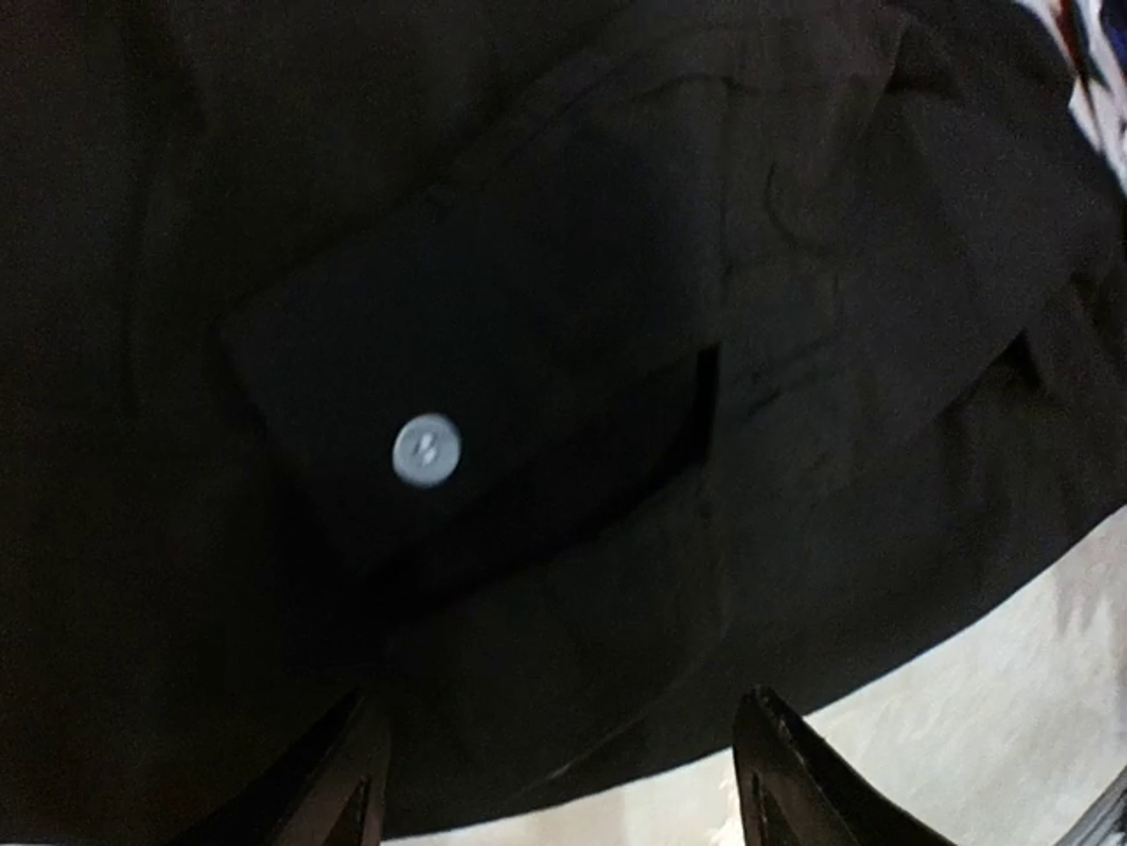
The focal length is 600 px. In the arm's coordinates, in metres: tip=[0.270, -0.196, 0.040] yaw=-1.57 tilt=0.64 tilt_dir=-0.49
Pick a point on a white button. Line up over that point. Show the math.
White button: pixel (428, 445)
Spot straight below the gripper: (512, 671)
Gap right in the picture ≈ -0.019 m
Gap up in the picture ≈ 0.048 m
Picture right, in the arm's axes = (cos(yaw), sin(yaw)) = (cos(-1.57), sin(-1.57)) = (0.001, -1.000)
Picture up, in the arm's axes = (-sin(yaw), cos(yaw)) = (1.000, 0.001)
Move = gap right × picture right + gap up × picture up = -0.019 × (0.001, -1.000) + 0.048 × (1.000, 0.001) = (0.048, 0.019) m
Target = tip + move = (0.270, -0.196) + (0.048, 0.019) = (0.318, -0.177) m
Length of the move = √(0.048² + 0.019²) = 0.052 m
Lined up before the move (within 0.02 m)? 0.052 ≥ 0.02, so no
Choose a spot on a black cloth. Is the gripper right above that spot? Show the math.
Black cloth: pixel (752, 282)
Spot straight below the gripper: (512, 671)
Gap right in the picture ≈ 0.060 m
Gap up in the picture ≈ 0.092 m
Picture right, in the arm's axes = (cos(yaw), sin(yaw)) = (cos(-1.57), sin(-1.57)) = (0.001, -1.000)
Picture up, in the arm's axes = (-sin(yaw), cos(yaw)) = (1.000, 0.001)
Move = gap right × picture right + gap up × picture up = 0.060 × (0.001, -1.000) + 0.092 × (1.000, 0.001) = (0.092, -0.060) m
Target = tip + move = (0.270, -0.196) + (0.092, -0.060) = (0.362, -0.256) m
Length of the move = √(0.092² + (-0.060)²) = 0.110 m
Lined up (within 0.02 m)? 0.110 ≥ 0.02, so no
